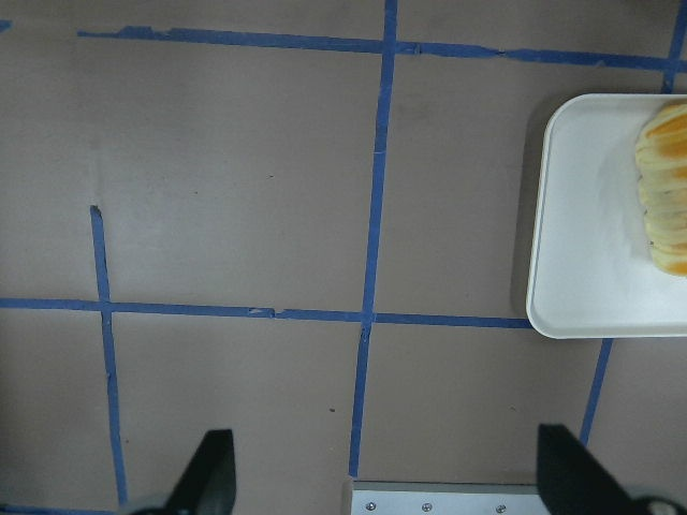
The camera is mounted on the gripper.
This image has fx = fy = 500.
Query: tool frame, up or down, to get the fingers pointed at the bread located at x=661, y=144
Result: up
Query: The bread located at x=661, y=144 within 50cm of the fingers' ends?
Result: yes
